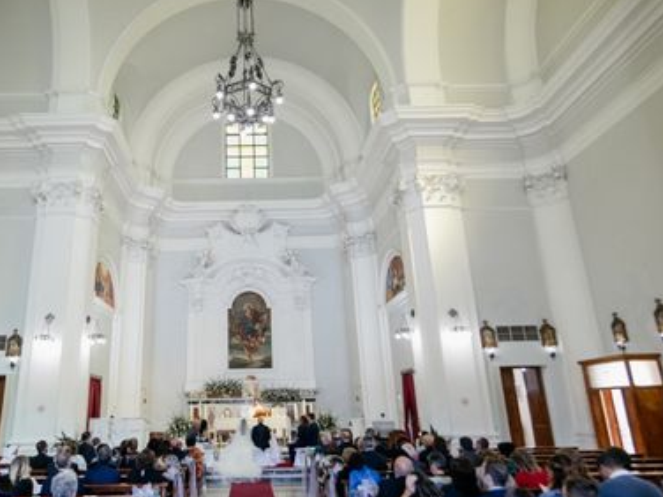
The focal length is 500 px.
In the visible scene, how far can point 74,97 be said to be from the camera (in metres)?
10.2

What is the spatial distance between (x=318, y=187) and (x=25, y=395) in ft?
37.1

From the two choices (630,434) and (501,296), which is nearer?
(630,434)

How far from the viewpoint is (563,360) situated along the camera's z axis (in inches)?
416

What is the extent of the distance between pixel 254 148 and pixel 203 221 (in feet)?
10.5

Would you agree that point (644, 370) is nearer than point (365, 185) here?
Yes

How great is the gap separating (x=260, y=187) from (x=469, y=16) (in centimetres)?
809

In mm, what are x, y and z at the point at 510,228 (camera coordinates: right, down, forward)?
(3608, -405, 11336)

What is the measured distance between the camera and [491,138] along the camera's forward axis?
38.3ft

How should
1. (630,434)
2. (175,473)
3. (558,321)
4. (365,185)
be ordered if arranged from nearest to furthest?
(175,473) → (630,434) → (558,321) → (365,185)

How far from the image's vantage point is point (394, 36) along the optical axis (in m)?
11.8

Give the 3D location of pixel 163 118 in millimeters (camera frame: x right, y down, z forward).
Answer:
(-5463, -4151, 15414)

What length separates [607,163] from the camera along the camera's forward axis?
399 inches

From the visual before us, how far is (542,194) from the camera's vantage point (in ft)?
37.4

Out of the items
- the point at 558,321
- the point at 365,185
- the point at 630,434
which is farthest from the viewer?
the point at 365,185

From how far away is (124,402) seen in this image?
12554 mm

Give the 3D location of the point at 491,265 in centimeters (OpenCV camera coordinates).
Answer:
(314, 36, 1101)

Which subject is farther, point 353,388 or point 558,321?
point 353,388

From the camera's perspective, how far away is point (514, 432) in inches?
401

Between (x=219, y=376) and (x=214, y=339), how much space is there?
1.17 metres

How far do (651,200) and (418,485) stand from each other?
24.5ft

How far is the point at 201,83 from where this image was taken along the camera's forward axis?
51.7 feet

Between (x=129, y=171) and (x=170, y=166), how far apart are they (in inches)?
131
